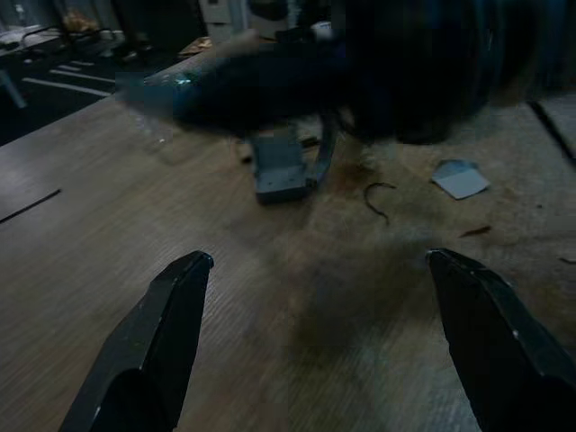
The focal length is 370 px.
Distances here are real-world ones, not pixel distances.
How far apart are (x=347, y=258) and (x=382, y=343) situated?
0.065 metres

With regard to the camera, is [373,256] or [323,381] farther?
[373,256]

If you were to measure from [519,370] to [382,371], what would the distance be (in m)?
0.138

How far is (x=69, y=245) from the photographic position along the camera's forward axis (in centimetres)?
28.9

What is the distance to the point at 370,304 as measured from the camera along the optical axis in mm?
225

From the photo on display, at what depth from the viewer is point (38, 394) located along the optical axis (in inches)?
7.73

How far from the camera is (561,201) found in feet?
0.901

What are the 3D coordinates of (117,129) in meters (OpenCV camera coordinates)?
(-0.213, -0.103, 0.446)

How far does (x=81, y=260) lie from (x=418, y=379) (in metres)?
0.244

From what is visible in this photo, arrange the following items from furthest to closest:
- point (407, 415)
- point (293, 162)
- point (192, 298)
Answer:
point (293, 162)
point (407, 415)
point (192, 298)

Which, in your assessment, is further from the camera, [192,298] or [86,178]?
[86,178]

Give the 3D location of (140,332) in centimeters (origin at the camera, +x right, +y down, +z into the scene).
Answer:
(-2.9, 2.3, 7.0)

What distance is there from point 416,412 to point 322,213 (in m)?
0.154

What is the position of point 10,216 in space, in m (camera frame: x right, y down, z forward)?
(-0.257, 0.003, 0.333)

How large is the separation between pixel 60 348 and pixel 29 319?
38 mm

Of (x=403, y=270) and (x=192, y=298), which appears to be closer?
(x=192, y=298)

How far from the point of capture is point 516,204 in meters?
0.277

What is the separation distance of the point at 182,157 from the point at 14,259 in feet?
0.559

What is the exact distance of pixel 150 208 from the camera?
31.7 centimetres

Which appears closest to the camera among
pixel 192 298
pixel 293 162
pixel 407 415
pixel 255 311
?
pixel 192 298

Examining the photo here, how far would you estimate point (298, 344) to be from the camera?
0.689ft

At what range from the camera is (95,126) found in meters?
0.457

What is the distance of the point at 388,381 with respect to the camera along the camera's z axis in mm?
189
